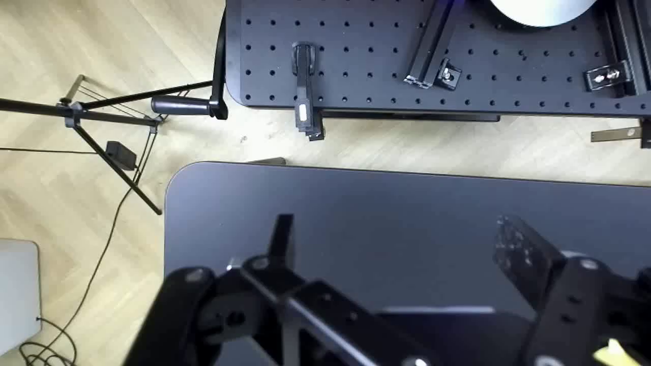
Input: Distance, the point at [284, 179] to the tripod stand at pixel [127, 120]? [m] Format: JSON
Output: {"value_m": 1.02}
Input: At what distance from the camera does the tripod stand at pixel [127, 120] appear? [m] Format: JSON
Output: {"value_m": 1.27}
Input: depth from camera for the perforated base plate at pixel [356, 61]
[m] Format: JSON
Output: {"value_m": 0.46}
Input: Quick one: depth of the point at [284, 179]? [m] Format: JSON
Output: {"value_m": 0.48}
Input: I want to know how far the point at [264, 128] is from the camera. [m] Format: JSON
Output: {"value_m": 1.37}
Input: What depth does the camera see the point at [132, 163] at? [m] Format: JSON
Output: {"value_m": 1.38}
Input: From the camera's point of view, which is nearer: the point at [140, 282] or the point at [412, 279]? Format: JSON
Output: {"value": "point at [412, 279]"}
